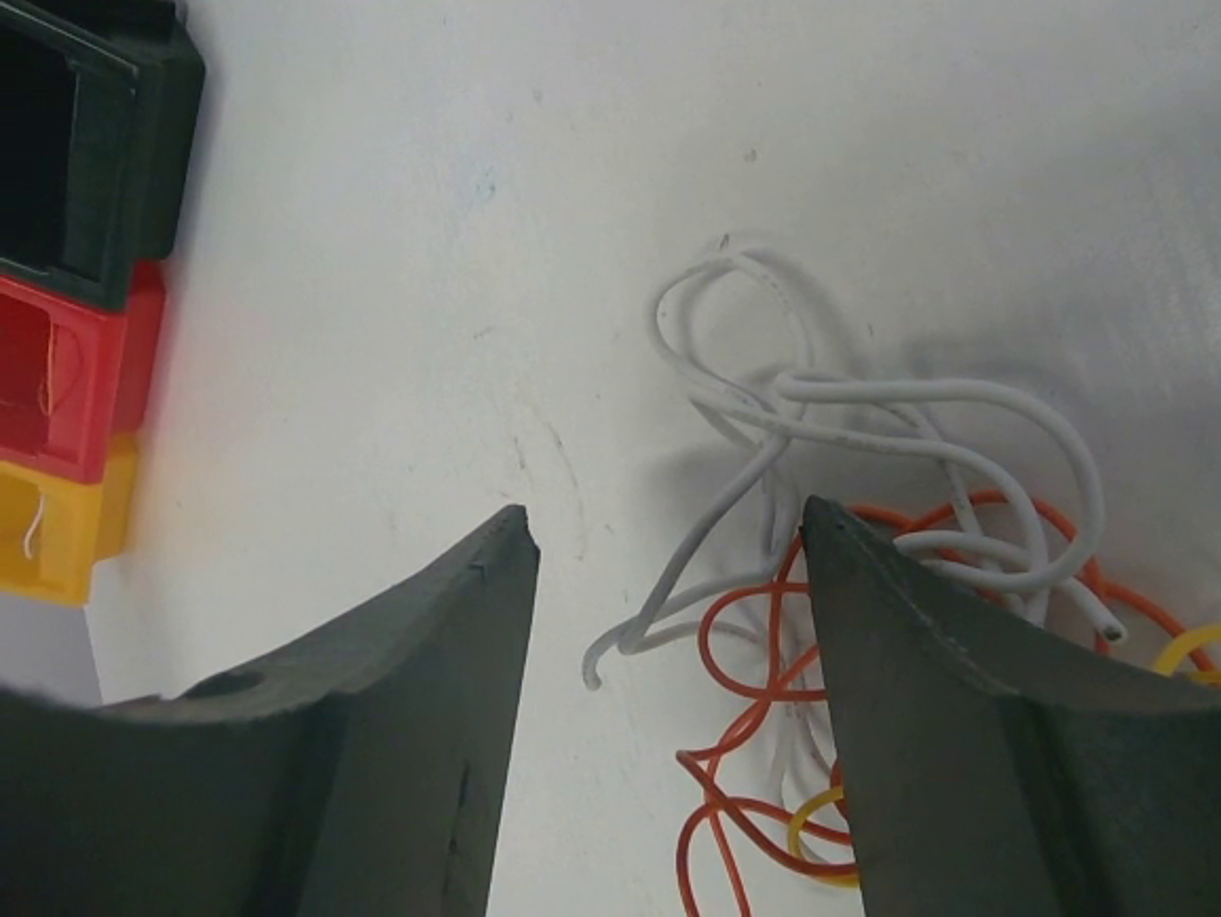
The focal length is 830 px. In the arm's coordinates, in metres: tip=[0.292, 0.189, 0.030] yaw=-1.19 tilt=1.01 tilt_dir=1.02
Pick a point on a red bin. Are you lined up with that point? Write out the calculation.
Red bin: pixel (77, 362)
Going straight down, the gripper lands at: (743, 500)
Offset right in the image ≈ -0.361 m
Offset up in the image ≈ 0.014 m
Image right, in the arm's axes = (cos(yaw), sin(yaw)) = (cos(-1.19), sin(-1.19)) = (0.372, -0.928)
Image up, in the arm's axes = (-sin(yaw), cos(yaw)) = (0.928, 0.372)
Move = offset right · image right + offset up · image up = -0.361 · (0.372, -0.928) + 0.014 · (0.928, 0.372) = (-0.121, 0.340) m
New position = tip + move = (0.292, 0.189) + (-0.121, 0.340) = (0.171, 0.529) m
Length of the move = √((-0.121)² + 0.340²) = 0.361 m
Lined up (within 0.02 m)? 0.361 ≥ 0.02, so no
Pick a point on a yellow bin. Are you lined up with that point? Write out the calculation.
Yellow bin: pixel (81, 520)
Going straight down, the gripper lands at: (743, 500)
Offset right in the image ≈ -0.432 m
Offset up in the image ≈ -0.075 m
Image right, in the arm's axes = (cos(yaw), sin(yaw)) = (cos(-1.19), sin(-1.19)) = (0.372, -0.928)
Image up, in the arm's axes = (-sin(yaw), cos(yaw)) = (0.928, 0.372)
Move = offset right · image right + offset up · image up = -0.432 · (0.372, -0.928) + (-0.075) · (0.928, 0.372) = (-0.230, 0.373) m
New position = tip + move = (0.292, 0.189) + (-0.230, 0.373) = (0.062, 0.562) m
Length of the move = √((-0.230)² + 0.373²) = 0.438 m
Lined up (within 0.02 m)? 0.438 ≥ 0.02, so no
